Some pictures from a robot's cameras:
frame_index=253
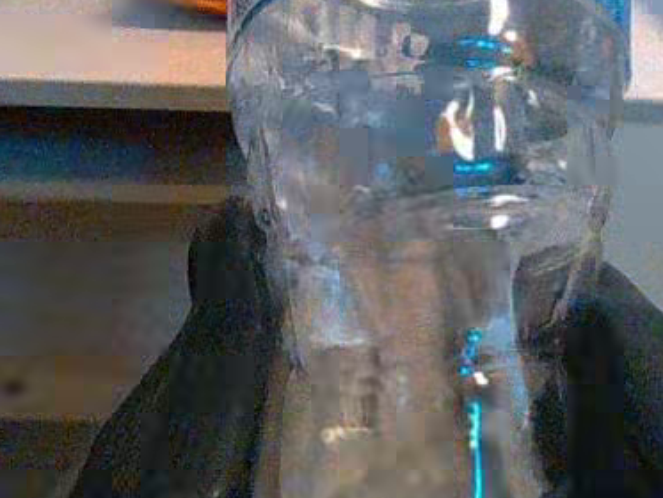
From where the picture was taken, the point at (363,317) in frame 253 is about 8 centimeters away.
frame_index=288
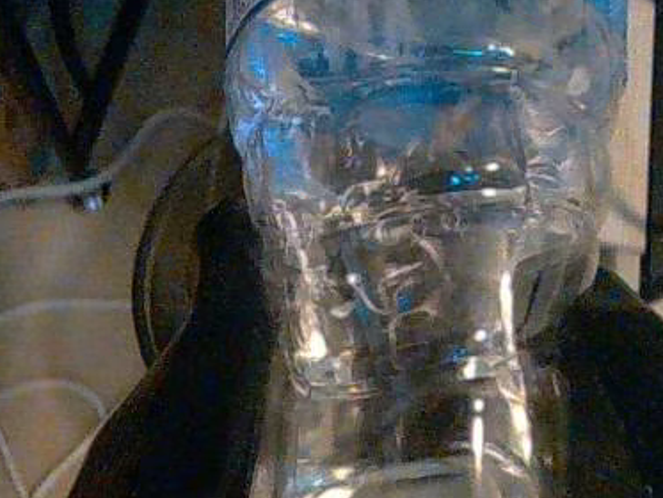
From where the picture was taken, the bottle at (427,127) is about 8 centimeters away.
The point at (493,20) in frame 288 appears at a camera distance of 8 centimeters.
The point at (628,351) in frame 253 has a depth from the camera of 7 centimeters.
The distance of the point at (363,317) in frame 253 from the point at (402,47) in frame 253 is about 3 centimeters.
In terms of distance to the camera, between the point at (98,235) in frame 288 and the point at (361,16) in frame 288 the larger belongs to the point at (98,235) in frame 288.
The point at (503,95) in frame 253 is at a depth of 8 centimeters.
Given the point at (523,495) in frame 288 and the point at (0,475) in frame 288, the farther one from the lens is the point at (0,475) in frame 288.
